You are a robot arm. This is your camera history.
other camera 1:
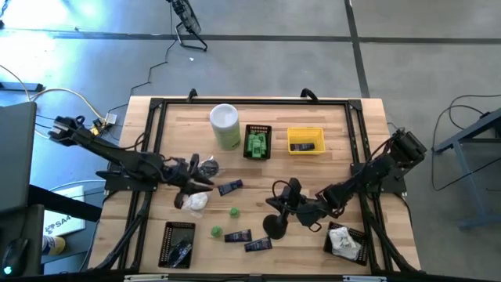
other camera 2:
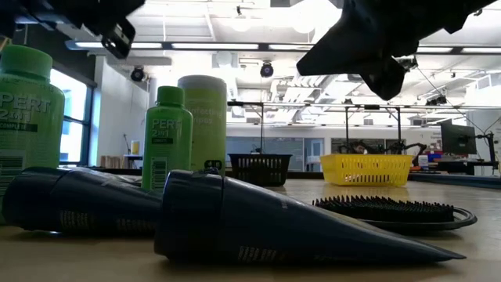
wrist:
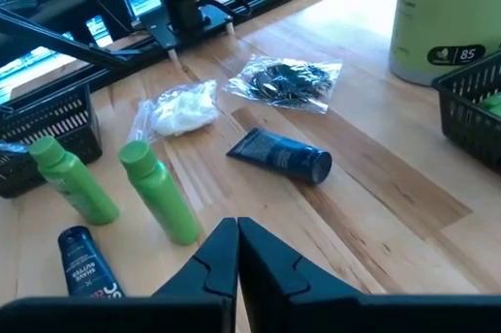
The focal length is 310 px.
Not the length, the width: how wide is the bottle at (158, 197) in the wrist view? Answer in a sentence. The bottle at (158, 197) in the wrist view is approximately 2.5 cm in width.
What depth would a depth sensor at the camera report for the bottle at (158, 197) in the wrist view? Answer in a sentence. The estimated depth of the bottle at (158, 197) in the wrist view from the camera is 22.1 cm.
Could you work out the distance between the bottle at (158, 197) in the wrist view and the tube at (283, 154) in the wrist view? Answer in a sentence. The distance from the bottle at (158, 197) in the wrist view to the tube at (283, 154) in the wrist view is 11.9 cm.
